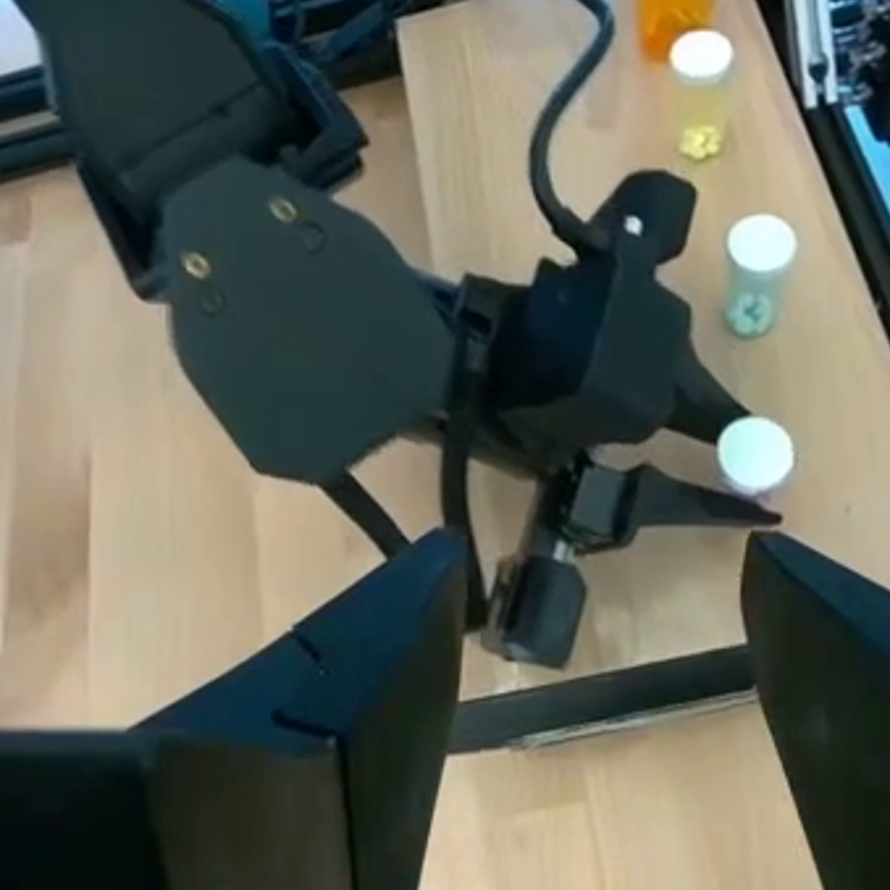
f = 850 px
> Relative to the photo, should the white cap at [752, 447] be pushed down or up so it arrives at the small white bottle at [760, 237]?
up
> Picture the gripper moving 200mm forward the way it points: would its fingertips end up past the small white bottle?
no
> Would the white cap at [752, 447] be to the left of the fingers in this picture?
no
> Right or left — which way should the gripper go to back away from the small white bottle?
left
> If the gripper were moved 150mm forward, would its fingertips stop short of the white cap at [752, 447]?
yes
